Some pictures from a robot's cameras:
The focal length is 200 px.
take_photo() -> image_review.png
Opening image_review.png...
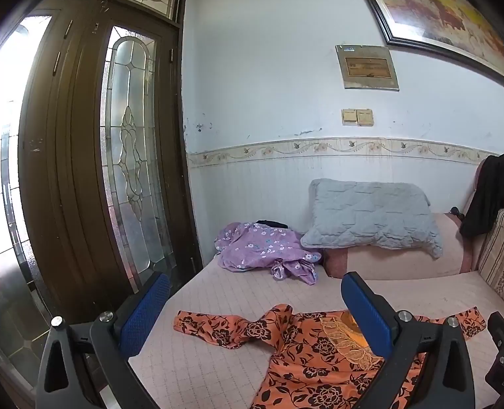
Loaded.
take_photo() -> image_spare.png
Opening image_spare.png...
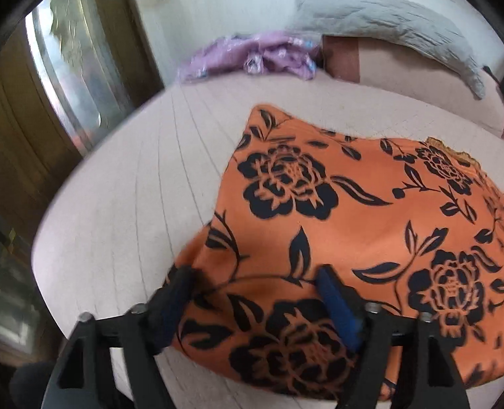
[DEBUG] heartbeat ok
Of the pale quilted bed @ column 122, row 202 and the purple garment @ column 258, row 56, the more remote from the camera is the purple garment.
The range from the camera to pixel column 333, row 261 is 11.4cm.
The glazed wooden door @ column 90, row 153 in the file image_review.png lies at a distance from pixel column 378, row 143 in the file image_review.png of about 139.1cm.
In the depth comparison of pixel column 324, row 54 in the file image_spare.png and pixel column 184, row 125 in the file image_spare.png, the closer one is pixel column 184, row 125 in the file image_spare.png.
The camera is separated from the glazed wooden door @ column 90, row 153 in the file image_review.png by 67.5cm.
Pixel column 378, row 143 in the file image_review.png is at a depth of 87.4cm.
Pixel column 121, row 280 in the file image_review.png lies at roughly 81.7cm from the camera.
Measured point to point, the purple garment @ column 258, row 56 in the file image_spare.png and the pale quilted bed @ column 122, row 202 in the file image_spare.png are 47.4cm apart.
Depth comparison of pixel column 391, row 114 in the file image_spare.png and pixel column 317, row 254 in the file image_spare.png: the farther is pixel column 391, row 114 in the file image_spare.png.
